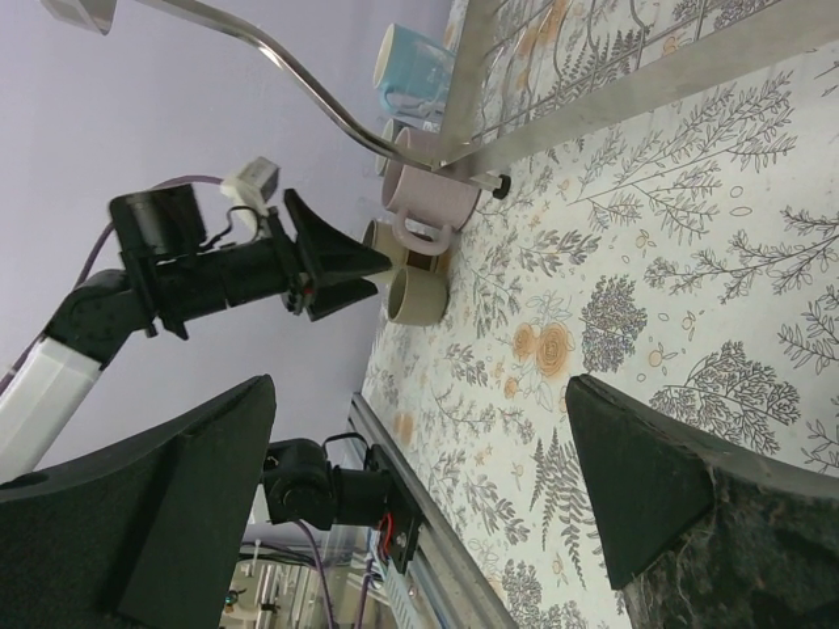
What side-to-side motion aligns the claw with the pale lilac mug? Report lengths in cm. Use signs: + is left.
-0.2

How far forward until the jaws are level with the pale lilac mug? Report lengths in cm.
35.8

